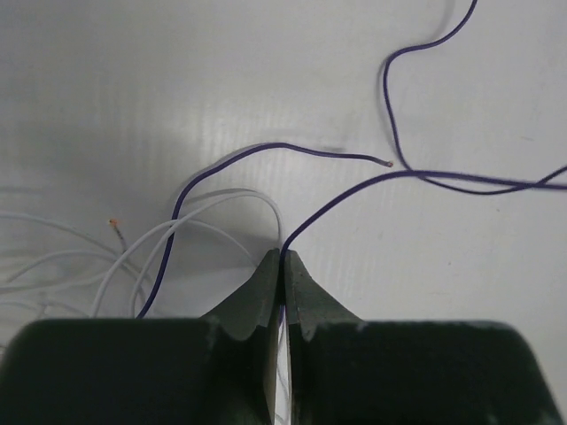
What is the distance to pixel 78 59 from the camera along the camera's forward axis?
106 mm

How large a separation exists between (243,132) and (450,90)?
105mm

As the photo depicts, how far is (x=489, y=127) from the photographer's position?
18.2 cm

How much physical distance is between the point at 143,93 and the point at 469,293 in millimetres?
207

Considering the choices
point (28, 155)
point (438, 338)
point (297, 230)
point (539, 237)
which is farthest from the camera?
point (539, 237)

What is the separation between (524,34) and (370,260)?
0.457 feet

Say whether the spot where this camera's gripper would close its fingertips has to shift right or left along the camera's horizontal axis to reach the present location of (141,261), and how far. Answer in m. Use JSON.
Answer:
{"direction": "left", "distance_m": 0.052}

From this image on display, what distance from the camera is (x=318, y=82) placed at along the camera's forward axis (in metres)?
0.138

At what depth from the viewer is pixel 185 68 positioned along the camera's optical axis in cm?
11.8

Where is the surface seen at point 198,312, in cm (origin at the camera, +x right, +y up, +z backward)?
(-3.6, -3.9, -14.4)

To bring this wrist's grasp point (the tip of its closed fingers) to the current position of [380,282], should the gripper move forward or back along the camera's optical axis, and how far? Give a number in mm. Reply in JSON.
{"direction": "forward", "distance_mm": 31}

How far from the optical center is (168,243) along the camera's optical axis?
0.430ft

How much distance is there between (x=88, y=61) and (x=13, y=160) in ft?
0.125

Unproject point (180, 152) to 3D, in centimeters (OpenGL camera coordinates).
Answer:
(-3.8, 2.3, -12.4)

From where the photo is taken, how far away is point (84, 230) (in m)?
0.119

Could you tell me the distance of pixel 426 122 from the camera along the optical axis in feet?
0.541

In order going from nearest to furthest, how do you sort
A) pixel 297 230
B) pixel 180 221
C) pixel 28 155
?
pixel 28 155
pixel 180 221
pixel 297 230

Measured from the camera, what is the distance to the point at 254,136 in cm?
13.4

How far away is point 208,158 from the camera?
12.9cm

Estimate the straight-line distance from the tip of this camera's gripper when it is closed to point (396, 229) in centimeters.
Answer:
6.4

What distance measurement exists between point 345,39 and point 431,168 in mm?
77

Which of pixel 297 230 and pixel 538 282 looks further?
pixel 538 282

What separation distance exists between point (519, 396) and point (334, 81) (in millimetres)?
132

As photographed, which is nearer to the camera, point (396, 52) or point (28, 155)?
point (28, 155)

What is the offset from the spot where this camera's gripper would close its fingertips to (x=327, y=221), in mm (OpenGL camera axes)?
(21, 15, -8)

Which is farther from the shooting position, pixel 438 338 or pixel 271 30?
pixel 271 30

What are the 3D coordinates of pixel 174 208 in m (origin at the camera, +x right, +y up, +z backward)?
(-0.041, 0.004, -0.129)
